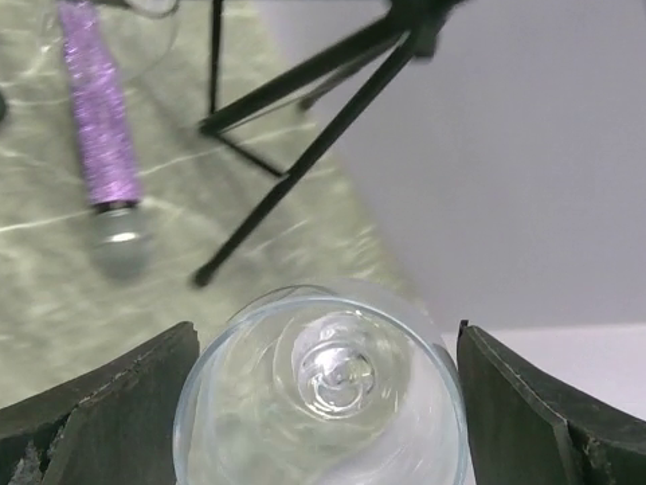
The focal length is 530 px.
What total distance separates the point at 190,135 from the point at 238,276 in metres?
0.157

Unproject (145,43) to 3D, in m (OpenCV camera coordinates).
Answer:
(-0.177, -0.199, 0.546)

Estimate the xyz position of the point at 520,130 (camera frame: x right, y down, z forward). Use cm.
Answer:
(21.5, -12.1, 57.1)

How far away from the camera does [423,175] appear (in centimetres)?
67.1

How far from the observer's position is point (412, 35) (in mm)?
366

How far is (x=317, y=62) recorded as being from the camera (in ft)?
1.453

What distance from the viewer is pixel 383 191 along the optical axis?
2.363 feet

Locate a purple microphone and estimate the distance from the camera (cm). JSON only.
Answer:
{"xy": [97, 100], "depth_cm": 46.8}

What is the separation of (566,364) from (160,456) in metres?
0.611

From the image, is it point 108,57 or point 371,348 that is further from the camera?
point 108,57

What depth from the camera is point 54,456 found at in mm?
76

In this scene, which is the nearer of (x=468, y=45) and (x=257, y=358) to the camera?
(x=257, y=358)

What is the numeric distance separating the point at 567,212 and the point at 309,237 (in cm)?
30.6

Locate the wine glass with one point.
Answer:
(320,435)

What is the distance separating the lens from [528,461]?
85mm

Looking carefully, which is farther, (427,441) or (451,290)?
(451,290)

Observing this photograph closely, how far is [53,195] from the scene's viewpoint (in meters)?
0.459

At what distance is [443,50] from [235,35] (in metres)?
0.242

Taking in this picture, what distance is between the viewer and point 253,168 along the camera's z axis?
2.028 ft
